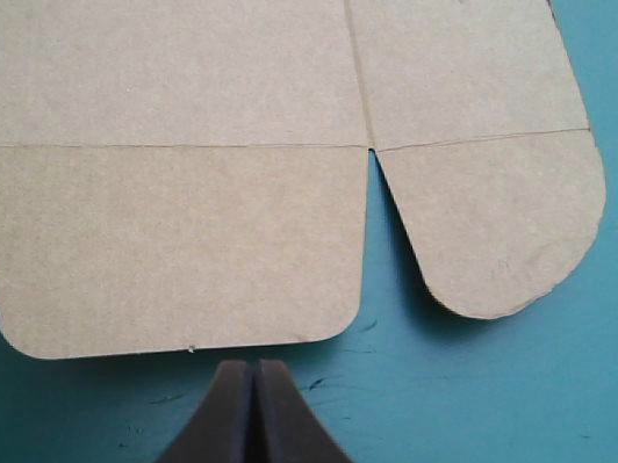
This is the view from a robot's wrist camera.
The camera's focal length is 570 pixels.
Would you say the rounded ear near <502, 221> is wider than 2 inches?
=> yes
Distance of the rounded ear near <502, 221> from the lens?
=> 25.1 centimeters
